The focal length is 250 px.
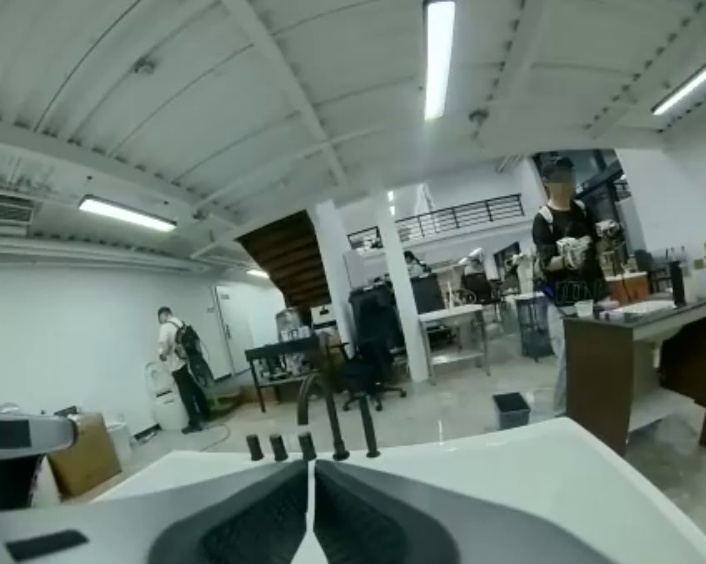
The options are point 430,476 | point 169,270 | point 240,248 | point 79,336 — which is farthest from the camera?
point 240,248

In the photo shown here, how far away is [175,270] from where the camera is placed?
4.064 metres

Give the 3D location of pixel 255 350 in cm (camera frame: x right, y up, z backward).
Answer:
(-124.0, -85.0, -295.8)

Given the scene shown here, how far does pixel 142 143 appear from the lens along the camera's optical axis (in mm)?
1746

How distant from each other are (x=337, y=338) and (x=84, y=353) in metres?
3.535

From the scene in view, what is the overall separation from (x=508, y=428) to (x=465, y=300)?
307.8 centimetres

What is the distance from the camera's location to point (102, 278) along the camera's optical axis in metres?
2.598

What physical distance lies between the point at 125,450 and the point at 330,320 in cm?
356.3

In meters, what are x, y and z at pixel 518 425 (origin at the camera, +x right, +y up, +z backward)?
(0.977, -0.750, -1.178)

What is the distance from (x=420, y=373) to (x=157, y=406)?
3695mm

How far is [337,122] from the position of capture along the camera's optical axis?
253.7cm

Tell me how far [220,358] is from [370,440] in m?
4.898

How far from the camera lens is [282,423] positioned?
95.86 inches

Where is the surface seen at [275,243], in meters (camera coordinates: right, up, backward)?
(-1.375, 0.724, -4.463)

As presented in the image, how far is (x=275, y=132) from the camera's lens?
2395 millimetres

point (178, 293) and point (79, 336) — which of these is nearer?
point (79, 336)

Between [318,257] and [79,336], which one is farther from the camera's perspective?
[318,257]

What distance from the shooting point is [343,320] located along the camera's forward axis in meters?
3.639

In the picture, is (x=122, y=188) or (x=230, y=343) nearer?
(x=122, y=188)

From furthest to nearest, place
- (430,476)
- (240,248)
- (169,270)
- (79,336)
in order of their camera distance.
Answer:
1. (240,248)
2. (169,270)
3. (79,336)
4. (430,476)

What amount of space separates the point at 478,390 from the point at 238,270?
5072 millimetres

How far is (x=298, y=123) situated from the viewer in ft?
7.852

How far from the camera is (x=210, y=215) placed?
9.858 ft
